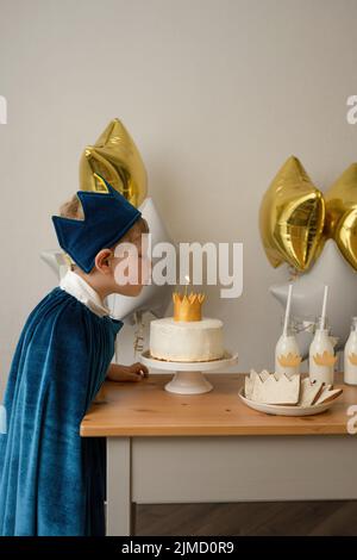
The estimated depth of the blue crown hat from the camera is 2.4 m.
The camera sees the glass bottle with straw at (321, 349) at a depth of 2.7 m.
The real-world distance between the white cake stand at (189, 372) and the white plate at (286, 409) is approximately 0.3 m.
